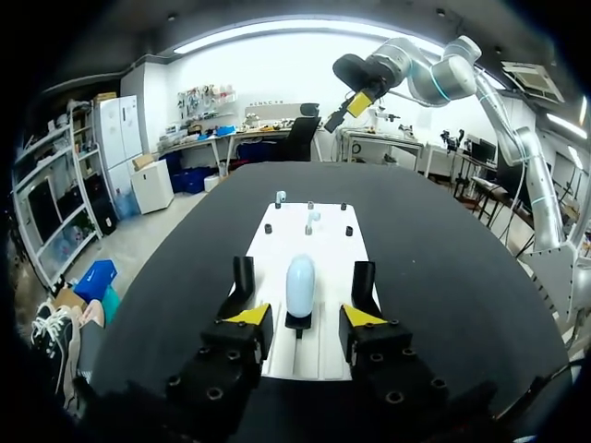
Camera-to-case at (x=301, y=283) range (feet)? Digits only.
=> 0.5
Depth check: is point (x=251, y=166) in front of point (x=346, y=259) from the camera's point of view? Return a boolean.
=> false
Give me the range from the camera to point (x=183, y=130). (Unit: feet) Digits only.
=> 8.0
